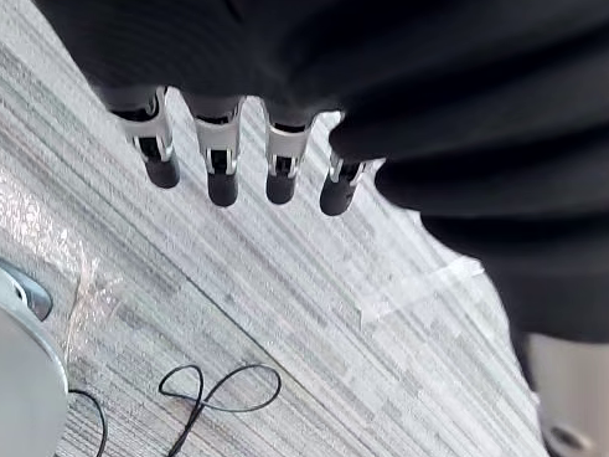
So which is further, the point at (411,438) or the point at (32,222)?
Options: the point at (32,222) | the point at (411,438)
the point at (411,438)
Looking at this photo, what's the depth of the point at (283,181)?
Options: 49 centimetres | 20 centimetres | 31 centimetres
20 centimetres
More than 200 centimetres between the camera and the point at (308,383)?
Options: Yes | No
No
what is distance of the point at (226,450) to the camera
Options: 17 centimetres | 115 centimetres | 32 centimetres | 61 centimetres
61 centimetres
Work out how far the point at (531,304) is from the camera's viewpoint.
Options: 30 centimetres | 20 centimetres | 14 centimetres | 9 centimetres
9 centimetres
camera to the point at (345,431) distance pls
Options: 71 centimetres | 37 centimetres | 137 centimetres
71 centimetres
